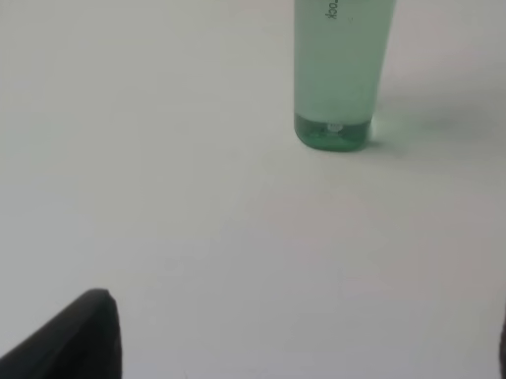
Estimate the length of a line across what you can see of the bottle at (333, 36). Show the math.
Actual span: about 6.1 cm
Edges: (293, 35), (388, 38)
Apparent span = sqrt((388 - 293)^2 + (38 - 35)^2) = 95 px
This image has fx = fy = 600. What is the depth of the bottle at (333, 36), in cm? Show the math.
Depth = focal length * actual span / apparent span = 600 * 6.1 / 95 = 38.5 cm
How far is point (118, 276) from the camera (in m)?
0.40
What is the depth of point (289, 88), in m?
0.51
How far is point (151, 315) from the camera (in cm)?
37.8
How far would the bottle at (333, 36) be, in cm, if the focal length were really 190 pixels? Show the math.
Depth = focal length * actual span / apparent span = 190 * 6.1 / 95 = 12.2 cm
